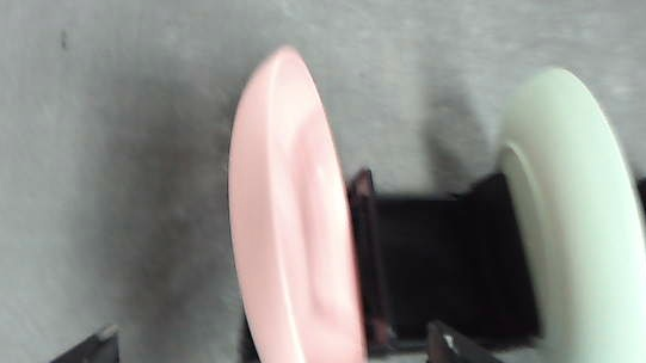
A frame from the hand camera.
To be level with the pink plate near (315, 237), the gripper must still advance 8.7 in.
Seen from the wrist camera, the pink plate is offset from the fingertips by 1.0 in to the right.
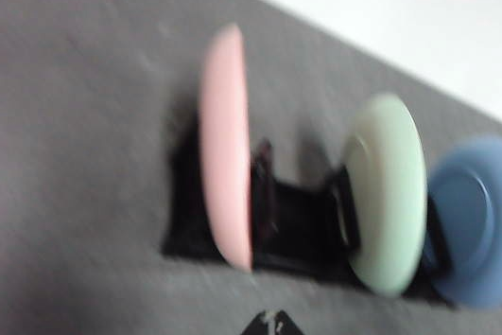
To be level with the green plate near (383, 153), the gripper must still advance 9.9 in.
Seen from the wrist camera, the green plate is offset from the fingertips by 3.6 in to the right.
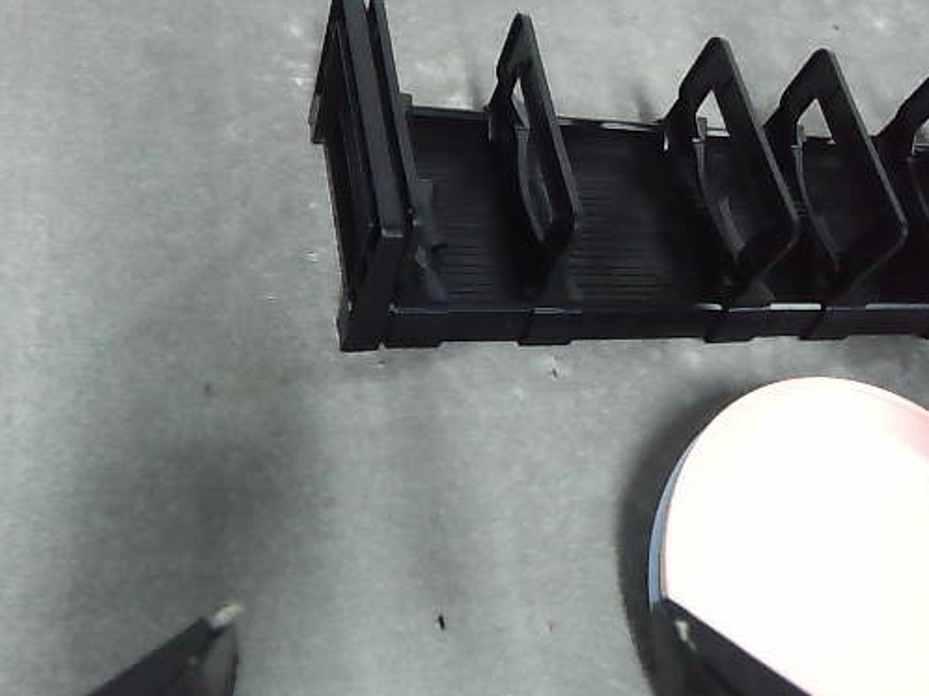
To be level with the pink plate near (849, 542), the gripper must still advance 8.9 in.
Seen from the wrist camera, the pink plate is offset from the fingertips by 6.9 in to the right.
